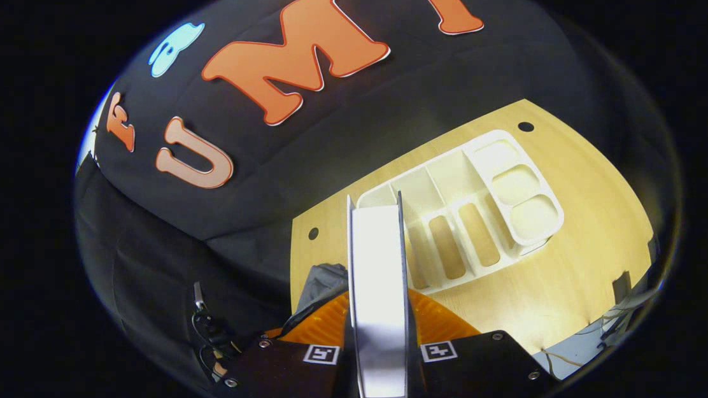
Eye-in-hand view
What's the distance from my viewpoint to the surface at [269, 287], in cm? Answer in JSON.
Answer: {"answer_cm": 98}
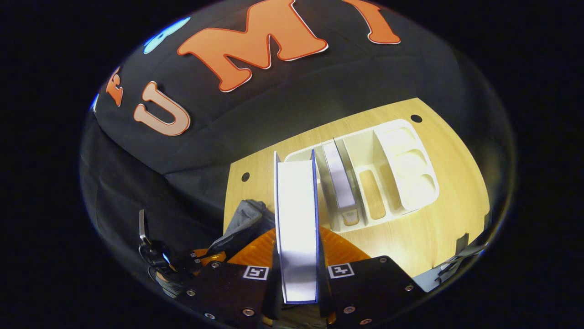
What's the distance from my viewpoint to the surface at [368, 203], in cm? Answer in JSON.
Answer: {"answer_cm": 38}
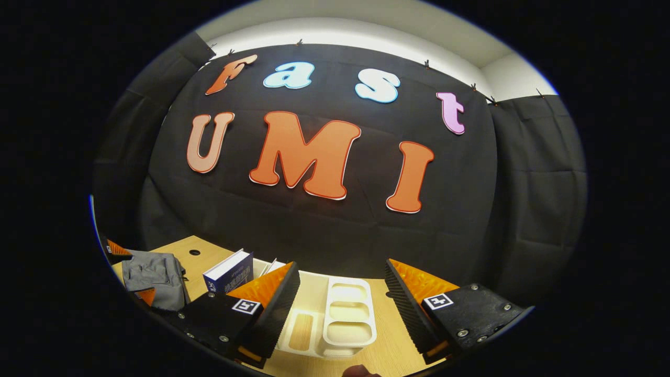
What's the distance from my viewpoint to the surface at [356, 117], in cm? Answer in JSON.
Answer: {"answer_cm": 53}
